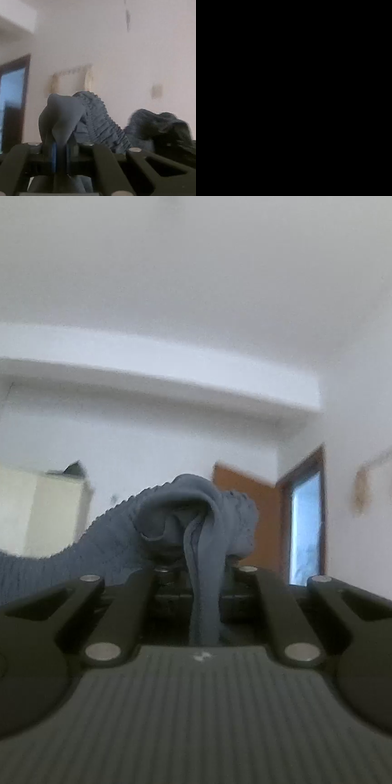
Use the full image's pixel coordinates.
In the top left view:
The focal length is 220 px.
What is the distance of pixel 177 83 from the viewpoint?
1.430m

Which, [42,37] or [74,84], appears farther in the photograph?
[42,37]

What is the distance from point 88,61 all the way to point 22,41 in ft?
3.457

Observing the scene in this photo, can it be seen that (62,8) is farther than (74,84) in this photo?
Yes

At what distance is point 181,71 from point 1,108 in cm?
210.9

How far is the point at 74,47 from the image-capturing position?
1.932m

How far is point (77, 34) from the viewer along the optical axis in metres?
1.947

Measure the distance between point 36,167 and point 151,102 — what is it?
4.816 ft

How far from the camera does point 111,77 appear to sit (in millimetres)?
1690

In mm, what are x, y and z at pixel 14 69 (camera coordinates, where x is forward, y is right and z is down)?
(2388, -976, -333)

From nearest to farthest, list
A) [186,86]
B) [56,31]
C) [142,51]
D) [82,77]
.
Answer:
[186,86]
[142,51]
[82,77]
[56,31]

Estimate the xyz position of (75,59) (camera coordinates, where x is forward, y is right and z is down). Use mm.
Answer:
(1902, -194, -345)

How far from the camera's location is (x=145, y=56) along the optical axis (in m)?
1.580

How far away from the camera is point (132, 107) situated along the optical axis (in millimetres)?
1564

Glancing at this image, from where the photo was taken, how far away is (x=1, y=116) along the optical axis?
2.458 meters

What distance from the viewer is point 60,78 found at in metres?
1.953

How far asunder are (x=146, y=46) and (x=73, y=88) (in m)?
0.722
